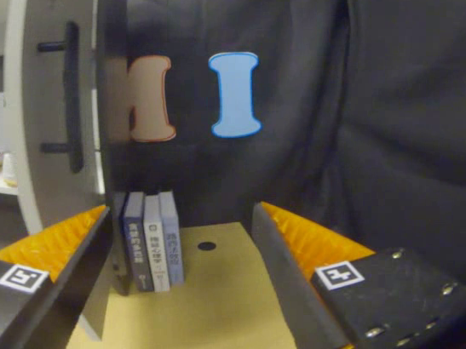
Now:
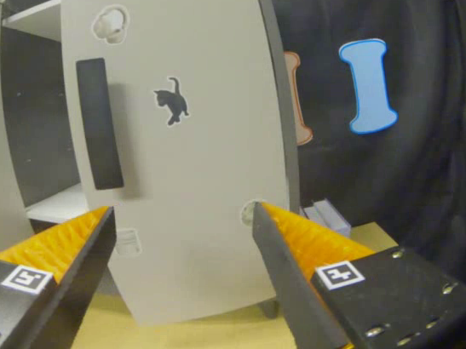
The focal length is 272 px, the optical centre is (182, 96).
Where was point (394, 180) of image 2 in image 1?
[256, 184]
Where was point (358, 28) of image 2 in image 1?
[234, 41]
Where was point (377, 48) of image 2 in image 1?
[248, 62]
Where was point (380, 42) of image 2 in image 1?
[252, 56]
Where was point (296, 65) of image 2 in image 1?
[166, 68]
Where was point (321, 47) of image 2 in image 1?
[194, 54]
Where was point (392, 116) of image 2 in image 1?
[255, 124]
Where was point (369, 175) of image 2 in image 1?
[229, 176]
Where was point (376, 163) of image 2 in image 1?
[237, 166]
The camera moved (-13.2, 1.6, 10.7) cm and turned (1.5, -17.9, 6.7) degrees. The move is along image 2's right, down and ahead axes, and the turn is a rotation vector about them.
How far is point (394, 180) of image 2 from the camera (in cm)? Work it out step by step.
Match in image 1: (256, 184)
Lens distortion: too large to triangulate
Depth ≈ 67.3 cm
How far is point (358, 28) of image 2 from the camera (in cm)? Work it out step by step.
Match in image 1: (234, 41)
Lens distortion: too large to triangulate
Depth ≈ 69.3 cm
